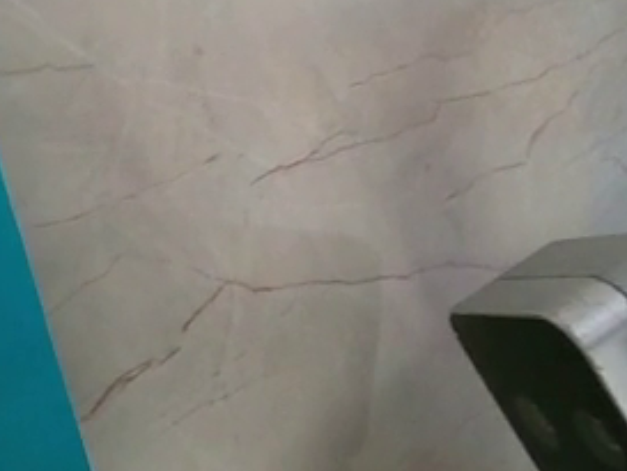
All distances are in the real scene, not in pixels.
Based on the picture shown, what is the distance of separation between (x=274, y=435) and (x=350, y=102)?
0.054 metres

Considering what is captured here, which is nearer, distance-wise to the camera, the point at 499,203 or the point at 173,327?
the point at 173,327

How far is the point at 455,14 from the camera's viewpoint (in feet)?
0.563

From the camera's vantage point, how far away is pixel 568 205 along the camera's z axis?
8.22 inches

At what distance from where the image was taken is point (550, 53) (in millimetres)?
201

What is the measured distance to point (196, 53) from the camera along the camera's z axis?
0.396 feet

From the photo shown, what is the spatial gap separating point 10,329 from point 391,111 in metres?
0.082

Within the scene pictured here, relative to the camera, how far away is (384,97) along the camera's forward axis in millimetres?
154

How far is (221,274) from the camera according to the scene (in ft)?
0.412

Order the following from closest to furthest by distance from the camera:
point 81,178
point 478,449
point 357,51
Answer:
point 81,178
point 357,51
point 478,449

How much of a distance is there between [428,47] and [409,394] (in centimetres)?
6.1

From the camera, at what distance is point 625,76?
23.2 centimetres

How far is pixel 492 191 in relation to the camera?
18.3cm

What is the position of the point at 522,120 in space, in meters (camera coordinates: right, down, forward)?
(0.042, -0.024, 0.192)

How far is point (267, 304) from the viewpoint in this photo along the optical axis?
0.437 ft

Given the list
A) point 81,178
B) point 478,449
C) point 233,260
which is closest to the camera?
point 81,178

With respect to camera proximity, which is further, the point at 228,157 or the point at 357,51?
the point at 357,51

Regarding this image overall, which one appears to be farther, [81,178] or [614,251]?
[614,251]

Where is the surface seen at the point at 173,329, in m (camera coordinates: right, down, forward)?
(-0.019, 0.013, 0.119)

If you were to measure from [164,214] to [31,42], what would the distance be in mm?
29

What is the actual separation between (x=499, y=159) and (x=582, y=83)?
0.041 meters

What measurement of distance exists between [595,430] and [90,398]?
0.223 ft

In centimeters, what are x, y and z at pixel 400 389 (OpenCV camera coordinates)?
(1.5, 2.7, 16.0)
